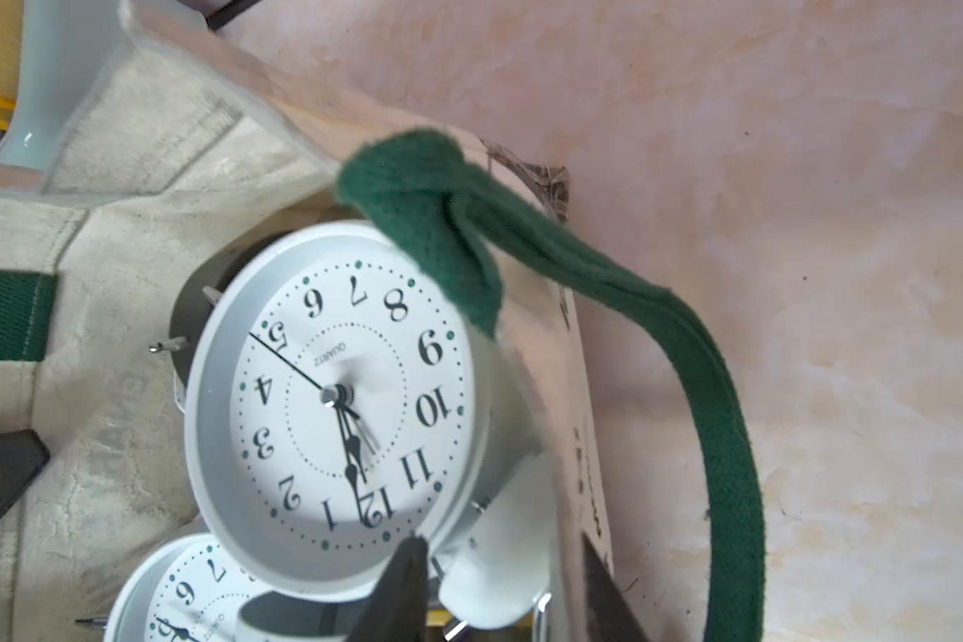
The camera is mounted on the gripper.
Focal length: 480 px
[request] I'm aiming for the white round twin-bell alarm clock at (360, 432): left or right from here? Return JSON.
[reply] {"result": "left"}
[request] How far past the fingertips, in the pointing direction, is the white round twin-bell alarm clock at (360, 432) in inches? A rough figure will do. Return JSON.
[reply] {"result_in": 2}
